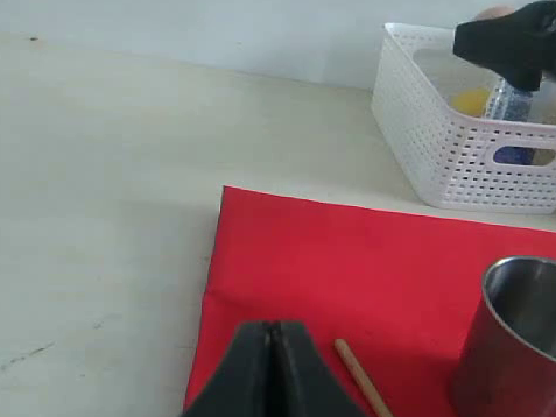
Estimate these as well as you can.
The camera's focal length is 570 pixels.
Prompt: How far forward must the end effector still travel before its fingertips draw level with the cloth at 379,280?
Response: 24.6 centimeters

Prompt: left or right of the jaws: the white basket at 443,148
Response: Right

Prompt: Forward distance along the gripper's axis, fingertips to the cup at 553,334?
Response: 17.4 centimeters

Prompt: Looking at the image, is the cloth at 379,280 situated on the gripper's left or right?
Response: Right

Prompt: Is the chopstick at 371,393 higher or lower than the gripper's aim point in the wrist camera, and by what distance?
Response: 13.2 centimeters down

Prompt: Is the cup at 553,334 further left than the gripper is?
Response: No

Prompt: How far forward is the white basket at 443,148, measured from the fingertips along where the gripper points?
Response: 34.8 centimeters

Prompt: Is the chopstick at 371,393 on the left or right of the gripper as seen in the photo?
Response: Right

